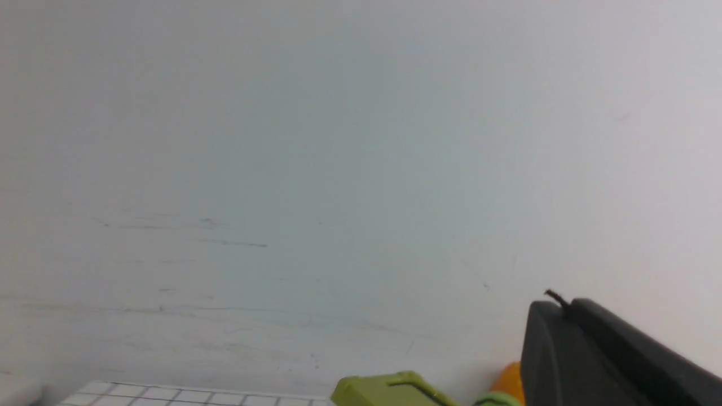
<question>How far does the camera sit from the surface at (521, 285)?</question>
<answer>~74.5 centimeters.</answer>
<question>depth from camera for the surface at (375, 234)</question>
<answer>~73.1 centimeters.</answer>
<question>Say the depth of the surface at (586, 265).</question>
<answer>~74.2 centimeters.</answer>
